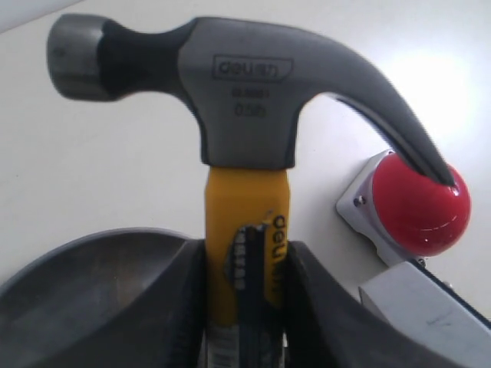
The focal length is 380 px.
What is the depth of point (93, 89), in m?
0.099
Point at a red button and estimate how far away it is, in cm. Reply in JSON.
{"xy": [425, 215], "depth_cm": 30.2}
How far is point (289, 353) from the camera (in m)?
0.104
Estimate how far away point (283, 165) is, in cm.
10.1
